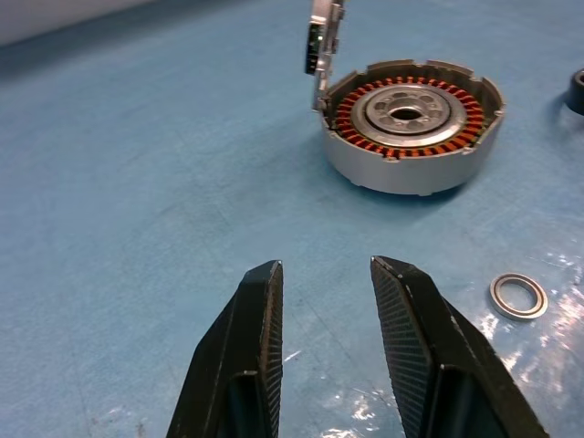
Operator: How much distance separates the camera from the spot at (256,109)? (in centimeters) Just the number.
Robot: 27.1
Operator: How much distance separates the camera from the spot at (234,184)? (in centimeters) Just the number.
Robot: 22.2
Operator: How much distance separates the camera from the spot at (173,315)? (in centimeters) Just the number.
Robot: 17.0
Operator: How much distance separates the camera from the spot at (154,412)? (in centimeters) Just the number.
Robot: 14.4
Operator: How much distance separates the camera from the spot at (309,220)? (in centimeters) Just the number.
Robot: 19.8
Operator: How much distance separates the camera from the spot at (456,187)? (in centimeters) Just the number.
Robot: 20.2
